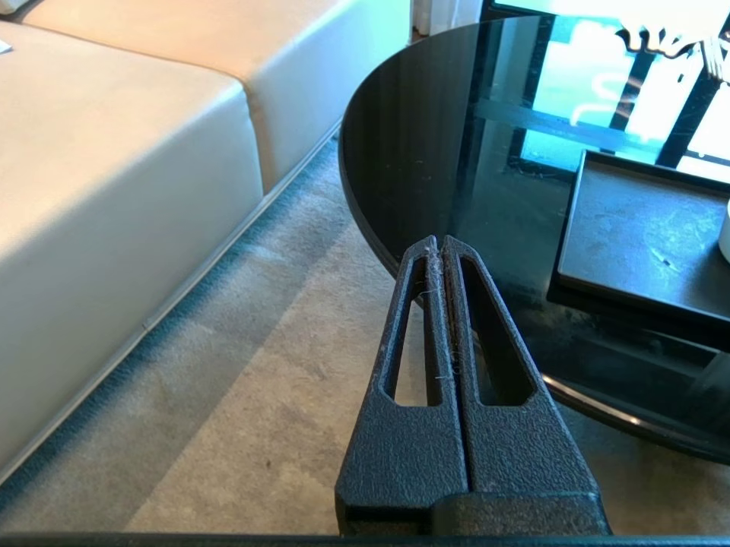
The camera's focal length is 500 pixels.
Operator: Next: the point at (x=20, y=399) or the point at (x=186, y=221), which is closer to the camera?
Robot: the point at (x=20, y=399)
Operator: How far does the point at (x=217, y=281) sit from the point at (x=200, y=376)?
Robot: about 25.0 centimetres
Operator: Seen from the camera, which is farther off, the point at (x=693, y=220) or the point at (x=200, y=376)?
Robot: the point at (x=200, y=376)
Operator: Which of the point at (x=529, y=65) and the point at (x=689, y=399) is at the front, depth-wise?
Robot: the point at (x=689, y=399)
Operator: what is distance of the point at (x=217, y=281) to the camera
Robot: about 111.6 centimetres
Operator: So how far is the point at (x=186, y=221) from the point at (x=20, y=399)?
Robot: about 34.7 centimetres
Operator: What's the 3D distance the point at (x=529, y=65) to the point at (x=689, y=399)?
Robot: about 64.7 centimetres
